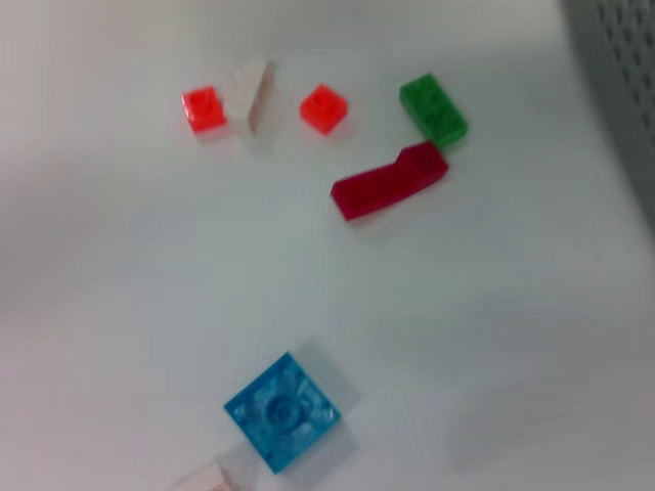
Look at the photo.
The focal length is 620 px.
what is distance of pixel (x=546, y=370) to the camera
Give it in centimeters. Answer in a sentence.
In this image, the depth of pixel (x=546, y=370) is roughly 22.9 centimeters.
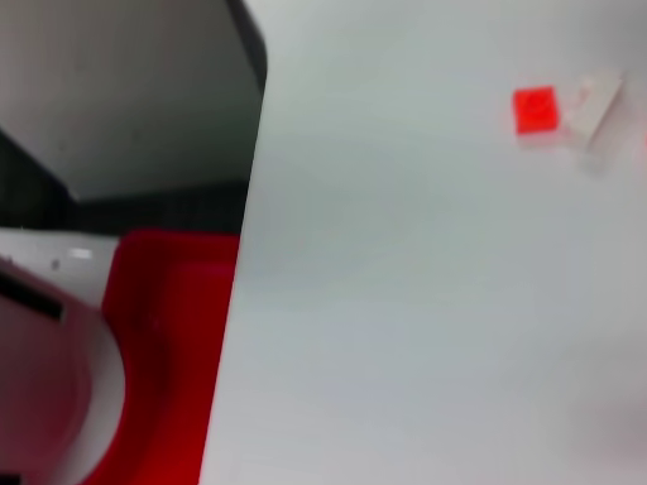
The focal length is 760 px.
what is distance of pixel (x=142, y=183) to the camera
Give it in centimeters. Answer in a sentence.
In this image, the depth of pixel (x=142, y=183) is roughly 106.2 centimeters.
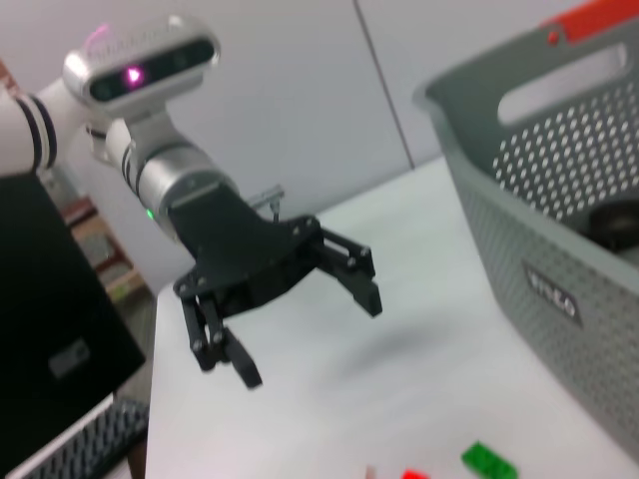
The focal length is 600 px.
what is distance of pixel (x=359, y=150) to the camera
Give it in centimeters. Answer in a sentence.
In this image, the depth of pixel (x=359, y=150) is roughly 78.2 centimeters.
